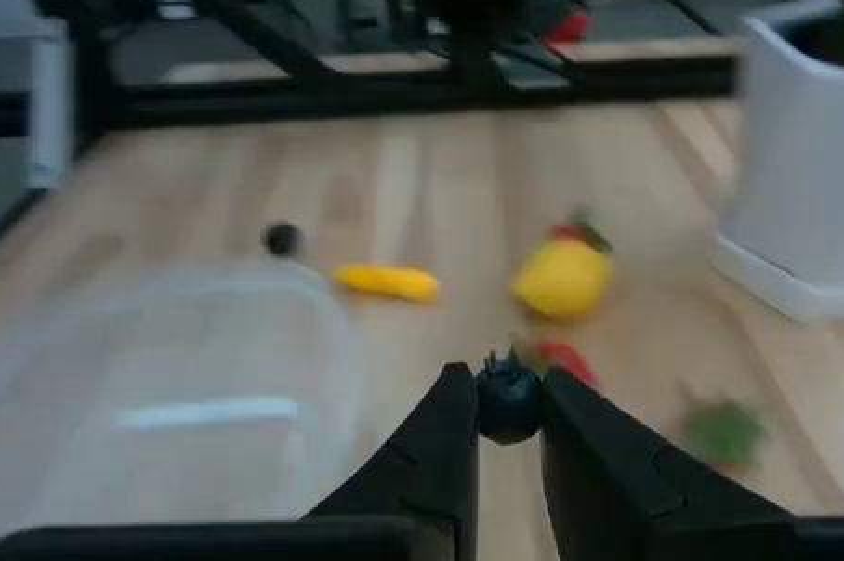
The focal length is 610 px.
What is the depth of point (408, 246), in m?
0.42
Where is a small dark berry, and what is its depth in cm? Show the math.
Position in the image: (510, 405)
Endpoints: (509, 353), (509, 444)
Span in the image = 444 − 353 = 91 px
Real span ≈ 1.7 cm
Distance = focal length × real span / span in the image = 610 × 1.7 / 91 = 11.4 cm
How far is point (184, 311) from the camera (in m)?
0.37
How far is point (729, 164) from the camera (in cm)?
48.9
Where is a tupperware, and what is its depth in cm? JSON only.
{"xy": [114, 420], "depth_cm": 30.4}
